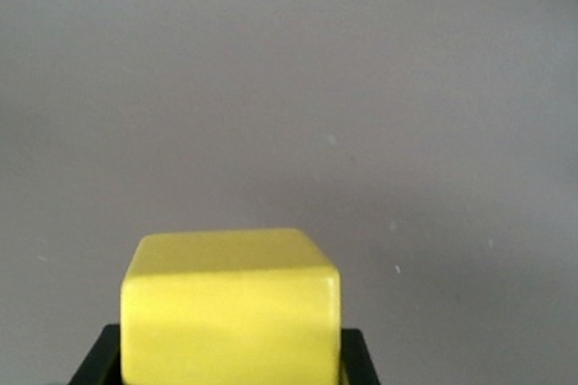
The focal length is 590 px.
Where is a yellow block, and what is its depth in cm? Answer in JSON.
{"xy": [231, 313], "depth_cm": 13.5}
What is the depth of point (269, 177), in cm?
47.0
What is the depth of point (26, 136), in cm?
46.5
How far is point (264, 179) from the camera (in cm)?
47.1
